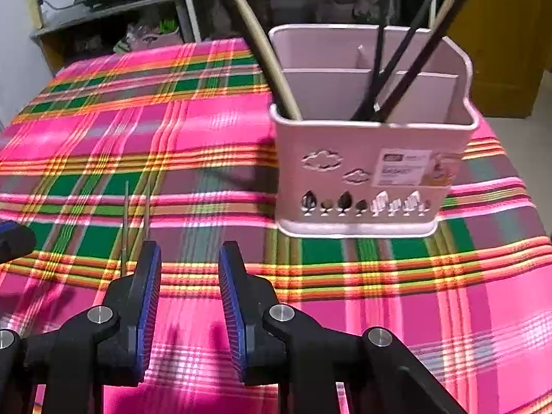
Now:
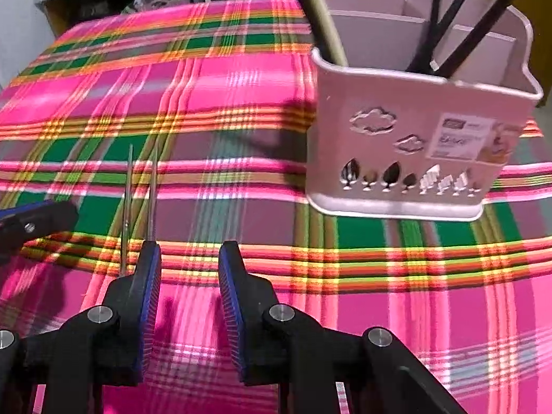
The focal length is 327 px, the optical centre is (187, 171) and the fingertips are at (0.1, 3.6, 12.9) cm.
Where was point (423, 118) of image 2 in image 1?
[364, 155]
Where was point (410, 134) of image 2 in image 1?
[355, 168]
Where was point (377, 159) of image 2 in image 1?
[330, 190]
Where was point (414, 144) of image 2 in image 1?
[360, 176]
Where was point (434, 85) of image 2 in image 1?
[370, 128]
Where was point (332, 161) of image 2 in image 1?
[292, 194]
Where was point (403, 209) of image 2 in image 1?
[359, 230]
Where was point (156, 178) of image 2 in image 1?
[149, 210]
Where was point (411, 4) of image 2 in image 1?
[363, 53]
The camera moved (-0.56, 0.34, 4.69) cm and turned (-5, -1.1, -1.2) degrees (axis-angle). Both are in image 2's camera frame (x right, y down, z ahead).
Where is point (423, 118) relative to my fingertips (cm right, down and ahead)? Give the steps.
In image 1: (364, 155)
Lens distortion: too large to triangulate
Estimated depth ≈ 13.4 cm
Right of the camera ≈ 12.2 cm
Down from the camera ≈ -2.8 cm
Offset = (right, down, depth) - fingertips = (12.2, -2.8, 13.4) - (0.1, 3.6, 12.9) = (12.1, -6.4, 0.5) cm
Would the fingertips close on that exact spot? no
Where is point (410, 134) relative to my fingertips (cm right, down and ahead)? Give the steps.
In image 1: (355, 168)
Lens distortion: too large to triangulate
Estimated depth ≈ 14.5 cm
Right of the camera ≈ 12.0 cm
Down from the camera ≈ -2.0 cm
Offset = (right, down, depth) - fingertips = (12.0, -2.0, 14.5) - (0.1, 3.6, 12.9) = (11.9, -5.6, 1.6) cm
Would the fingertips close on that exact spot? no
